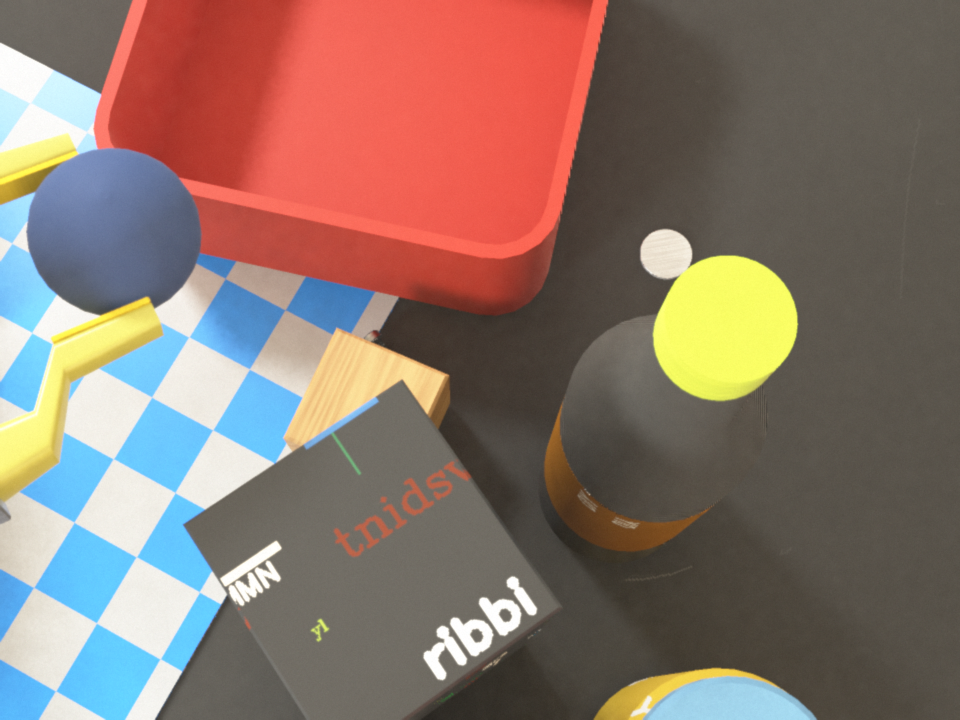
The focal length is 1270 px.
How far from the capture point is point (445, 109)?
0.55 metres

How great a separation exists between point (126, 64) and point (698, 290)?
0.917ft

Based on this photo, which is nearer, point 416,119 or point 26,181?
point 26,181

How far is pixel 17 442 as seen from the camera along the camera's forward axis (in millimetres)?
274

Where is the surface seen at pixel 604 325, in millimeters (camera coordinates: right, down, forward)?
(52, -14, 527)

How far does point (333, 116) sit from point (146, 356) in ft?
0.42

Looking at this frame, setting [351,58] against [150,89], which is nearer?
[150,89]

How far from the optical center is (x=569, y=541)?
0.49 meters

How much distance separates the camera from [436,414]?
484 mm

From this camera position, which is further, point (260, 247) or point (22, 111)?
point (22, 111)

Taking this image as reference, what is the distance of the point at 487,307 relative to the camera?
0.52m

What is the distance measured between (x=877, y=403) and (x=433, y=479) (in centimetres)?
26.9

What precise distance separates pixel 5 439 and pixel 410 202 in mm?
283

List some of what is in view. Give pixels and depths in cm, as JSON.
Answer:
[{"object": "coin", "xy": [665, 254], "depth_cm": 53.4}, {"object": "box", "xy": [373, 567], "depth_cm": 30.9}]

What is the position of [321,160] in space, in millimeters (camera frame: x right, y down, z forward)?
(-67, -85, 539)

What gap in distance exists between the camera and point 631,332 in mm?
358

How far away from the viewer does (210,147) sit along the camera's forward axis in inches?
21.25

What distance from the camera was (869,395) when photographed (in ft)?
1.71
